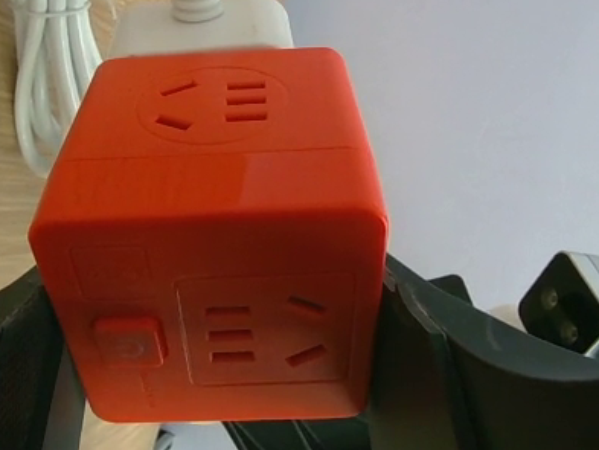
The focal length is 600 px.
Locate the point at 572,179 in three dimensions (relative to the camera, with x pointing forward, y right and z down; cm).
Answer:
(65.0, 28.2, -4.9)

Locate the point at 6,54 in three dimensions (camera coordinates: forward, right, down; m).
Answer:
(0.248, -0.129, -0.075)

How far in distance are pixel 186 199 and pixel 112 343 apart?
0.033 m

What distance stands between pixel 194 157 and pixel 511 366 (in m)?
0.058

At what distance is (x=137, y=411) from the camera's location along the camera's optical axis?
12.3 cm

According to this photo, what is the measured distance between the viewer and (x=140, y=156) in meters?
0.102

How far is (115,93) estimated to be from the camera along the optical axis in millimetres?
116

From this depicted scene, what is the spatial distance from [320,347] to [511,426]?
5.1cm

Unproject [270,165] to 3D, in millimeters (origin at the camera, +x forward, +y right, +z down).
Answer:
(101, -5, -10)

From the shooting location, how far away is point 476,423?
2.96 inches

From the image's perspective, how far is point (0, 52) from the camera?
0.798ft

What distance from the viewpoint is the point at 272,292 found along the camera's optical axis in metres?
0.103

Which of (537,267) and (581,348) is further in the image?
(537,267)

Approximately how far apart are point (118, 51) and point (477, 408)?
0.116m

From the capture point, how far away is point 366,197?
3.82 inches

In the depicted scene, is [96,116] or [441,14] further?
[441,14]

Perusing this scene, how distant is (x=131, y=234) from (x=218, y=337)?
28 mm

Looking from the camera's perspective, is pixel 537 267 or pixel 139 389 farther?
pixel 537 267

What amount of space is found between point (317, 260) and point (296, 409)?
42 mm

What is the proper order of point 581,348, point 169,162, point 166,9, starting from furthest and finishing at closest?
point 581,348 → point 166,9 → point 169,162

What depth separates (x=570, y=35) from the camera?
64.1cm

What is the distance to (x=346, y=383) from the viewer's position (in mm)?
122

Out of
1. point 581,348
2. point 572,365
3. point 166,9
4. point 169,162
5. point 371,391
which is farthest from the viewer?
point 581,348
